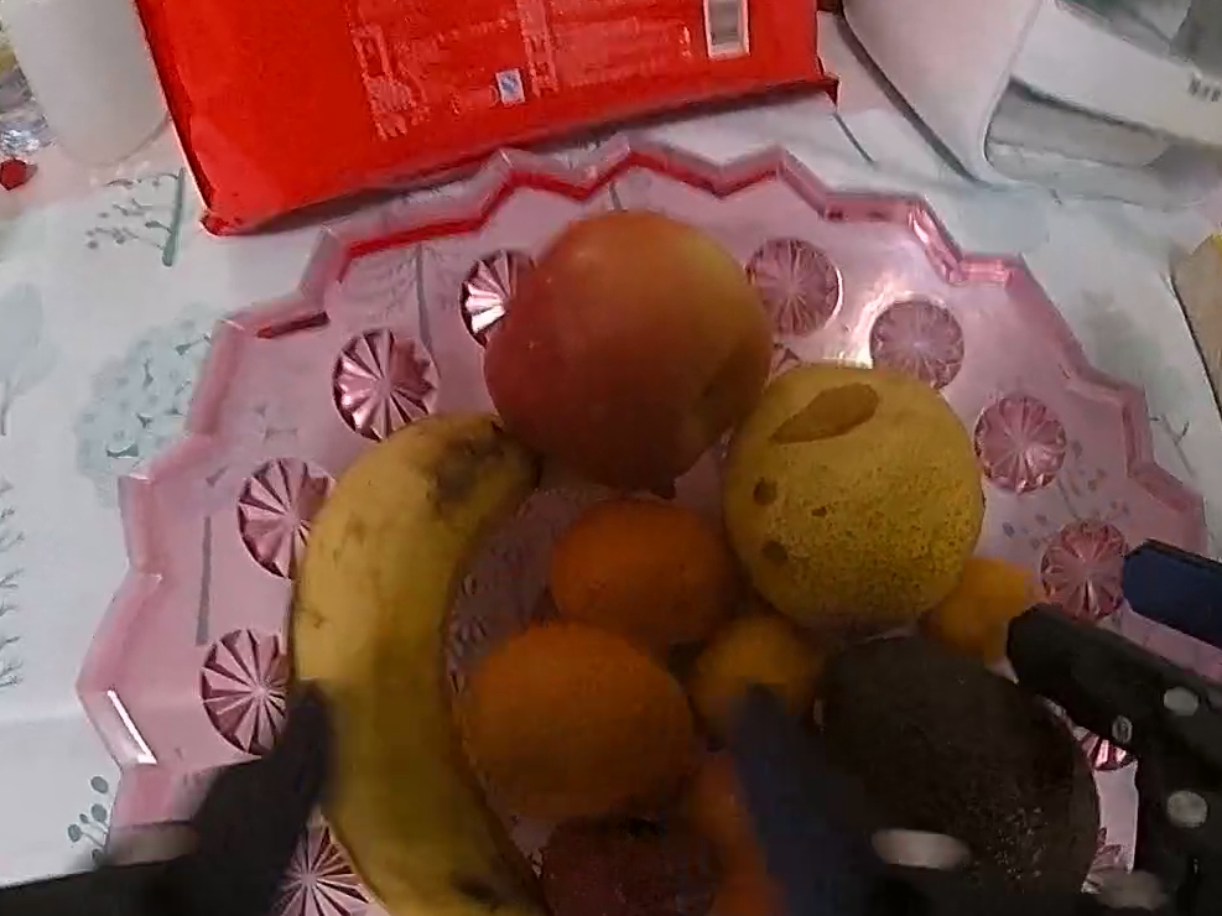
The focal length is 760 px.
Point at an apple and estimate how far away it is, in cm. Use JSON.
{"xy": [629, 347], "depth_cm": 16.2}
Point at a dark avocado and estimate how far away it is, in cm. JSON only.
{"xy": [951, 756], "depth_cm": 12.4}
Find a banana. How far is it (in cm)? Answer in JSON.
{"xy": [394, 657], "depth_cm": 14.5}
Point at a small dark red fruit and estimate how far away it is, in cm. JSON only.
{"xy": [629, 880], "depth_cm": 13.5}
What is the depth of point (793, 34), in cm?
28.0
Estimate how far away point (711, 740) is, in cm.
17.3
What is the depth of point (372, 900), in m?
0.144
